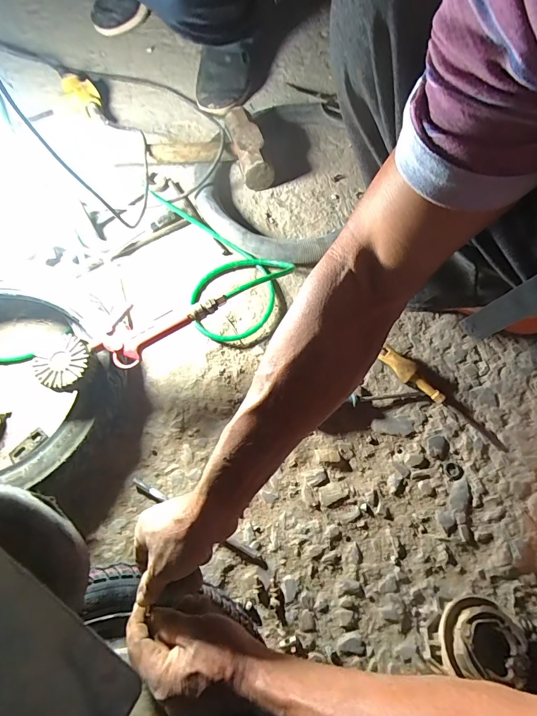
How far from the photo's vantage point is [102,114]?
0.736 m

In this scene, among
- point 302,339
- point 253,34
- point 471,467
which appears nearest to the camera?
point 302,339

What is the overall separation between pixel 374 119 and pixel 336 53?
0.175 feet

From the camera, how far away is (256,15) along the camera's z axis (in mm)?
726

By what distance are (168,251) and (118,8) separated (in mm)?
627

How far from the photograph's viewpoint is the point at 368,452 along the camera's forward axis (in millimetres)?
533

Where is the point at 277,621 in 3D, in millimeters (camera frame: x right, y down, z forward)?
(11, 325, 466)

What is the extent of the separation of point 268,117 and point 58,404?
2.062 ft

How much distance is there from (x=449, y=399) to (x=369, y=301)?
0.313 m

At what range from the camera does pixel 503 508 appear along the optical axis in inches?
19.73

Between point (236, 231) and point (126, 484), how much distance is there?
41.6cm

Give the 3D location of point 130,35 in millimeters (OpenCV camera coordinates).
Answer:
(-322, -754, 885)

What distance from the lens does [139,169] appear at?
26.30 inches

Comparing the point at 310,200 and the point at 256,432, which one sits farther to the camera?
the point at 310,200

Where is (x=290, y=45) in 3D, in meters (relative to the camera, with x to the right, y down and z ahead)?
(0.049, -0.710, 0.859)

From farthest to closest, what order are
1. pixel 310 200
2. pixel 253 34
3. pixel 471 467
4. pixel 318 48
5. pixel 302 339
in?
pixel 318 48 → pixel 253 34 → pixel 310 200 → pixel 471 467 → pixel 302 339

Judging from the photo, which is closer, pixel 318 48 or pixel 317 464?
pixel 317 464

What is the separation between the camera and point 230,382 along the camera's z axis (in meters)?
0.568

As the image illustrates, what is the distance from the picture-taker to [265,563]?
0.485m

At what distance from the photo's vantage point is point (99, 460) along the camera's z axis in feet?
1.646

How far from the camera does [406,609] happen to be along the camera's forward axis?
1.531ft

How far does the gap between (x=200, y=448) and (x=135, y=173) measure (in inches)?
19.43

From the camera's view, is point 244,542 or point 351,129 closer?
point 351,129
